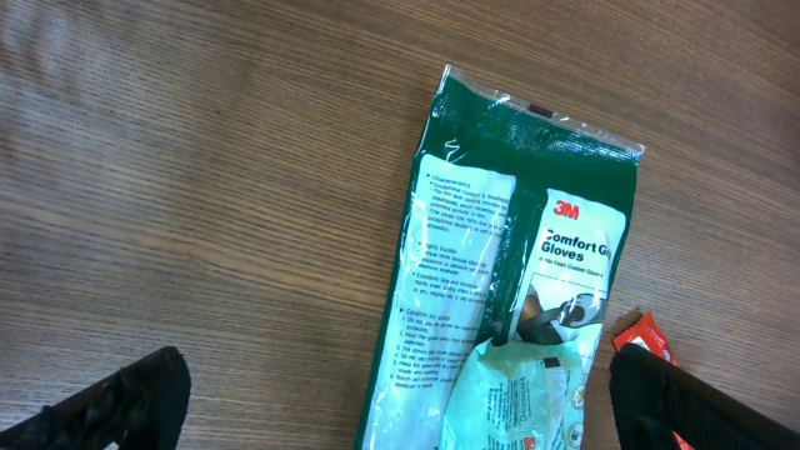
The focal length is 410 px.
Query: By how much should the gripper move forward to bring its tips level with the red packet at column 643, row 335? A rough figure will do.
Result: 5 in
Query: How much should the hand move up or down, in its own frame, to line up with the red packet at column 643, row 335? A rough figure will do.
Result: Down: 4 in
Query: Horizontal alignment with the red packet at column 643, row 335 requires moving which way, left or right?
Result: Right
